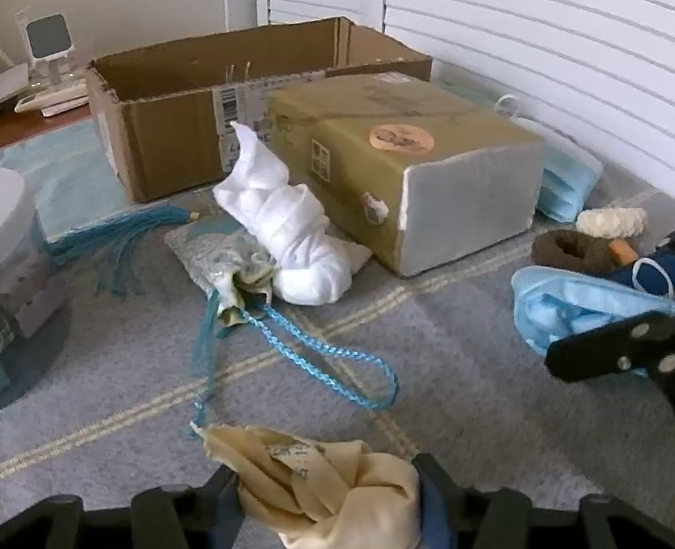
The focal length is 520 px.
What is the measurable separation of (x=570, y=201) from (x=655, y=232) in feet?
0.232

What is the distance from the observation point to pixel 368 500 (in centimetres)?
12.3

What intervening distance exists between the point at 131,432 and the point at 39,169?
28.6cm

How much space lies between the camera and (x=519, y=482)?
0.518 feet

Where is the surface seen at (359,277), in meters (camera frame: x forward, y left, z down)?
(0.242, -0.010, 0.001)

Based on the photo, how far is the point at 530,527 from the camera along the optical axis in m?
0.084

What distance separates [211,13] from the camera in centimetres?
94.1

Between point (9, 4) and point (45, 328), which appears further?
point (9, 4)

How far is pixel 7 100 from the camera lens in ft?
2.315

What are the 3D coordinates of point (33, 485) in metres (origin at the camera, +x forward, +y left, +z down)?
(0.153, 0.112, 0.073)

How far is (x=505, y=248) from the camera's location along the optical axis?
267mm

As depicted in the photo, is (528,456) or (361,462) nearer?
(361,462)

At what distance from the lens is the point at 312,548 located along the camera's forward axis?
0.397ft

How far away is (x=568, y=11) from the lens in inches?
14.91

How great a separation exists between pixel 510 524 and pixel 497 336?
0.459 feet

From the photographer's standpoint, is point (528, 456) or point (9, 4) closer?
point (528, 456)

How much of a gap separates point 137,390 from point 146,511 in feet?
0.377

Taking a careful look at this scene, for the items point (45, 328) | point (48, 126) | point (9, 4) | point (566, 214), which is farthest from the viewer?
point (9, 4)

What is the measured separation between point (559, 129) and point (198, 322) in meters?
0.377

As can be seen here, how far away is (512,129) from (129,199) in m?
0.232

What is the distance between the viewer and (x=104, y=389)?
0.191 metres

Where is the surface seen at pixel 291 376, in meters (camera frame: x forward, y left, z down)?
(0.197, 0.018, 0.039)

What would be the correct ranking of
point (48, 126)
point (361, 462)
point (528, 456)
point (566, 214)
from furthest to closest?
1. point (48, 126)
2. point (566, 214)
3. point (528, 456)
4. point (361, 462)
